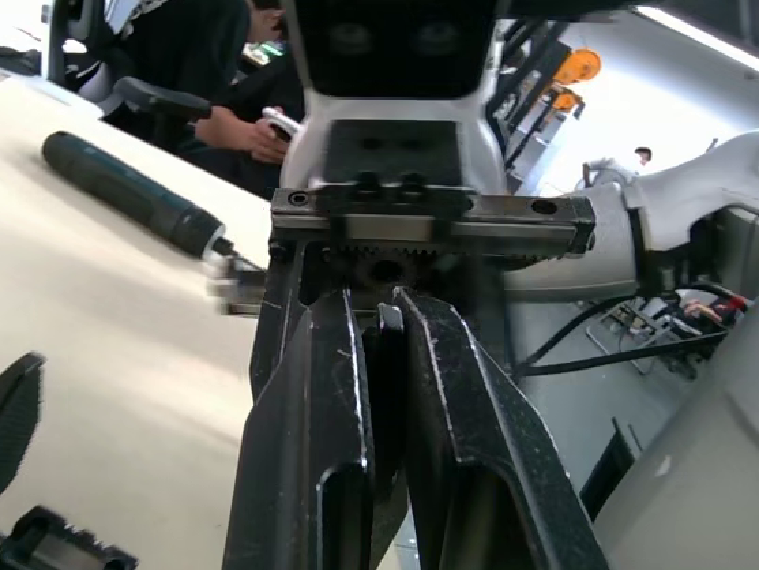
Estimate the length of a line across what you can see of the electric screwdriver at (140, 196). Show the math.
Physical span ~ 3.8 cm
Opposite edges: (128, 217), (150, 179)
Apparent span = sqrt((150 - 128)**2 + (217 - 179)**2) = 44 px
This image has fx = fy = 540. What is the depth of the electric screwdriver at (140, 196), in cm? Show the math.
Depth = focal length * physical span / apparent span = 540 * 3.8 / 44 = 46.6 cm
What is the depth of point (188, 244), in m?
0.465
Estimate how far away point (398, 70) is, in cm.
12.7
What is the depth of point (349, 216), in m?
0.129
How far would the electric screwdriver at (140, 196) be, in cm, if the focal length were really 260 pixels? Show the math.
Depth = focal length * physical span / apparent span = 260 * 3.8 / 44 = 22.5 cm
